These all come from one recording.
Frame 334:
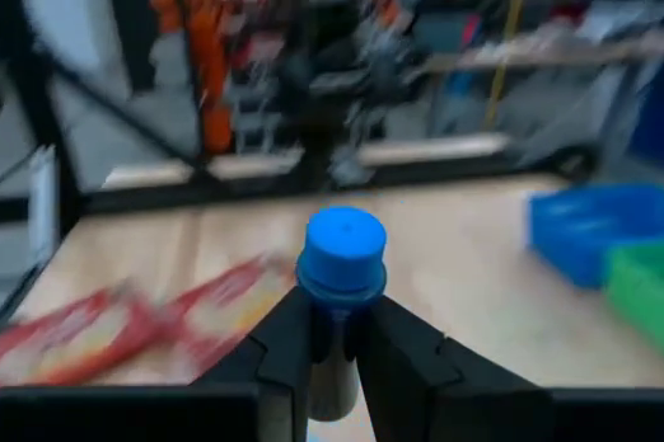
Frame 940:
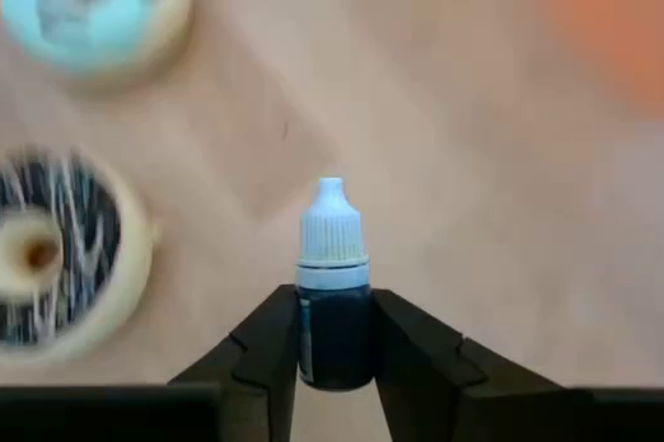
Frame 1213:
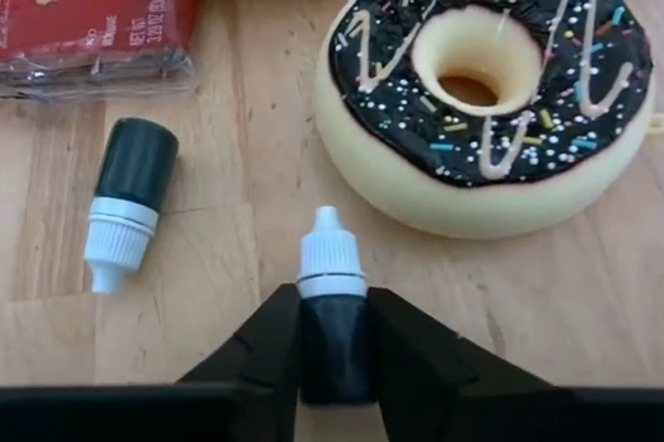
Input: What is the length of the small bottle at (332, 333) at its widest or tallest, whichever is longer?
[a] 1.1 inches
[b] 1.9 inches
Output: [b]
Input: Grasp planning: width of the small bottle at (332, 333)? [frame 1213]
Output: 0.6 inches
